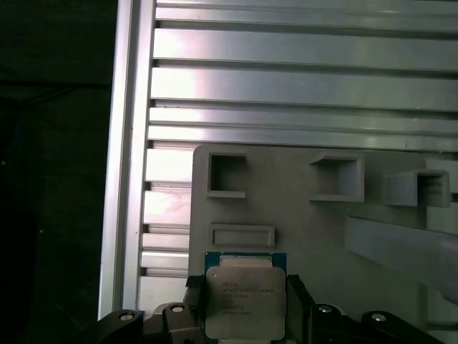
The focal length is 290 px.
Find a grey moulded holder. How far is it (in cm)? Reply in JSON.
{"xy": [339, 171], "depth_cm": 25.8}
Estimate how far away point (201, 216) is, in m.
0.260
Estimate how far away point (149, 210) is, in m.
0.268
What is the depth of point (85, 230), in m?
1.085
